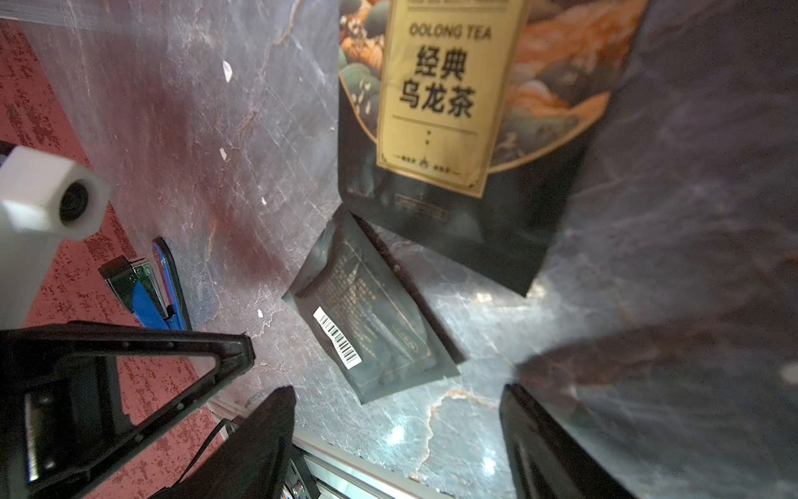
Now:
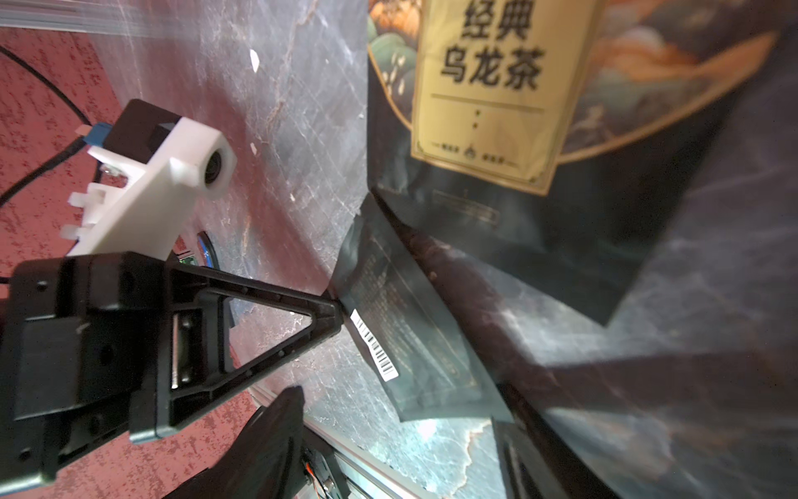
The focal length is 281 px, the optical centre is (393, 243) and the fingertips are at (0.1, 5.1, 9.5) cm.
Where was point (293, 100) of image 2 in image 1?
[266, 111]
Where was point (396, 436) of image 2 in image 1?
[366, 424]
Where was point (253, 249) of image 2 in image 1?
[218, 253]
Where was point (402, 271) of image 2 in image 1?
[371, 268]
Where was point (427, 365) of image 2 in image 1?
[390, 346]
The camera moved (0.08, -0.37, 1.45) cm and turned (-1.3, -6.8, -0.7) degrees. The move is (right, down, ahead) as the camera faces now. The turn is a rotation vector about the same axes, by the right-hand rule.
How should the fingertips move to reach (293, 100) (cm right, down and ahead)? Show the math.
Same point in image 1: (266, 111)
Lens distortion: small
Corrected for the turn = (266, 111) rotated by (1.3, 6.8, 0.7) degrees = (305, 108)
Shift in x = 305 - 293 = 12 px
Pixels from centre = 305 - 393 = -88 px
Depth = (focal length · move right - pixels from centre · move ahead) / shift = (281 · 0.08 - (-88) · 1.45) / 12 = (22.48 - (-127.6)) / 12 = 150.08 / 12 = 12.5 cm
Right of the camera ≈ -4.5 cm
Down from the camera ≈ -5.9 cm
Offset = (right, down, depth) - fingertips = (-4.5, -5.9, 12.5) - (0.1, 5.1, 9.5) = (-4.6, -11.0, 3.0) cm
Would closing now pinch that exact spot? no
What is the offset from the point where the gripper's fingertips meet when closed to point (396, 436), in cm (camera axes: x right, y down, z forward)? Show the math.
Same point in image 1: (366, 424)
Lens distortion: small
Corrected for the turn = (366, 424) rotated by (1.3, 6.8, 0.7) degrees = (397, 414)
Shift in y = 414 - 436 = -22 px
Pixels from centre = 414 - 243 = 171 px
Depth = (focal length · move down - pixels from centre · move ahead) / shift = (281 · (-0.37) - 171 · 1.45) / (-22) = (-103.97 - 247.95) / (-22) = -351.92 / (-22) = 16.0 cm
Right of the camera ≈ 0.2 cm
Down from the camera ≈ 10.2 cm
Offset = (right, down, depth) - fingertips = (0.2, 10.2, 16.0) - (0.1, 5.1, 9.5) = (0.1, 5.1, 6.5) cm
Would closing now pinch that exact spot? no
